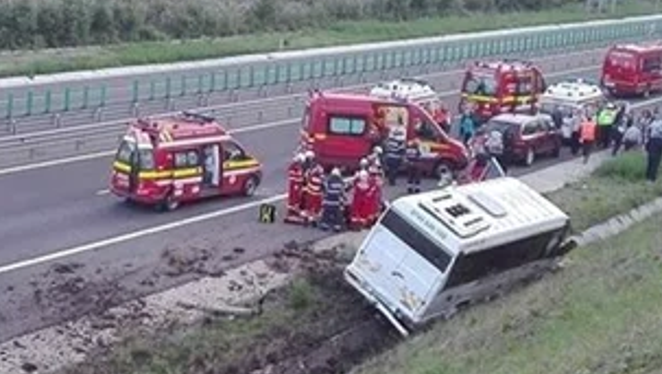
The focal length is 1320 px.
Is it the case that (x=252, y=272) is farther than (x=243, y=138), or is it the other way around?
(x=243, y=138)

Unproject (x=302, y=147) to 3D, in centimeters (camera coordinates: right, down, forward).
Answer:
(-73, -100, 3370)

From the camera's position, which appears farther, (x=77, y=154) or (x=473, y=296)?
(x=77, y=154)

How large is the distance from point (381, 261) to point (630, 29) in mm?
56228

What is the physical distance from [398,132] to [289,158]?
4.49 metres

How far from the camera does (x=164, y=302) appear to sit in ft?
72.0

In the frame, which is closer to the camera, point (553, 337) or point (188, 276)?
point (553, 337)

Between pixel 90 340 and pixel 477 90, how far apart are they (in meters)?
24.4

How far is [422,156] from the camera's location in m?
32.9

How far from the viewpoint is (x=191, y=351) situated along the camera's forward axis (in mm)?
19729

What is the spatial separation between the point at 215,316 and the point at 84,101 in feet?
65.8

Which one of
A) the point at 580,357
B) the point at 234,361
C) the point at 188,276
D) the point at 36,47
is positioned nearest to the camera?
the point at 580,357

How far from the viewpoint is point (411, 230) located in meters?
21.7

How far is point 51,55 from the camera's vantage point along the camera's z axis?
5502cm

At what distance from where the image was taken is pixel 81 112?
3956 centimetres

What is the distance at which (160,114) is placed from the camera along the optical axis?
4053cm

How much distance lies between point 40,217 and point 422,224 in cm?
929

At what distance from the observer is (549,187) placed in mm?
33857

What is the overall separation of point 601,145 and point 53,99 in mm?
16985

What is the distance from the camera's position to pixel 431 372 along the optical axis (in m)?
16.1

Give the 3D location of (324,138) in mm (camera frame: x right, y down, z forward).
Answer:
(-174, -1190, 32977)

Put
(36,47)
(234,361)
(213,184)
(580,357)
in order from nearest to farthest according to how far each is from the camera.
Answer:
(580,357)
(234,361)
(213,184)
(36,47)

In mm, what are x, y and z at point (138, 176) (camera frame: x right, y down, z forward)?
(-4085, -235, 27929)
